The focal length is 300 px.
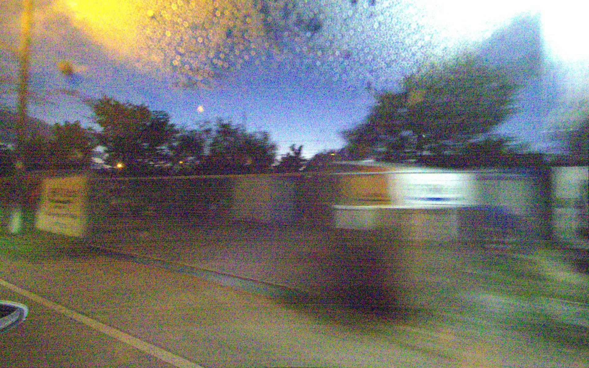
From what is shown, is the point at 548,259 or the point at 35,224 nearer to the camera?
the point at 548,259

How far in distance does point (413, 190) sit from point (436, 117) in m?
9.65

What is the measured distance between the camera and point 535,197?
888 centimetres

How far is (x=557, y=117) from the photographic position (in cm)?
582

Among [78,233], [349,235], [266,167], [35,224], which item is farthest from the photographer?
[266,167]

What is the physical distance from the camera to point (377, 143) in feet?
60.3

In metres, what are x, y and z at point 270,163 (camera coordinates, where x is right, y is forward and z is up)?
(-1.77, 21.52, 1.80)

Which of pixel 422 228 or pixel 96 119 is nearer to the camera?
pixel 422 228

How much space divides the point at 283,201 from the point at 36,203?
36.7 ft

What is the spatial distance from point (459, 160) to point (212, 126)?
19.5 metres

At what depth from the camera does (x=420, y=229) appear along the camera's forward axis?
373 cm

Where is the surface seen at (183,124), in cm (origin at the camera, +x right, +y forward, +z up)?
(-1017, 2758, 572)

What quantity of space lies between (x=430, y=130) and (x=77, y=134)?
37.9 m

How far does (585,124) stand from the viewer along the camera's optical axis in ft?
14.8

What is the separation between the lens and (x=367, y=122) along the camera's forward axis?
1578cm

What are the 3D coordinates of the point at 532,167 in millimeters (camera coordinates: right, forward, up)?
(8463, 10744, 756)

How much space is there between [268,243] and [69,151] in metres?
34.4

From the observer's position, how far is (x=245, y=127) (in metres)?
23.9

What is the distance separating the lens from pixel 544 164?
12.8 meters

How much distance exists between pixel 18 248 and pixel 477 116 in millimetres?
18183

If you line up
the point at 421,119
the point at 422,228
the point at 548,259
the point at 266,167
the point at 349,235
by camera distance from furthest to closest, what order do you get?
the point at 266,167, the point at 421,119, the point at 548,259, the point at 349,235, the point at 422,228

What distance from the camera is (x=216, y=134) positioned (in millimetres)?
24355
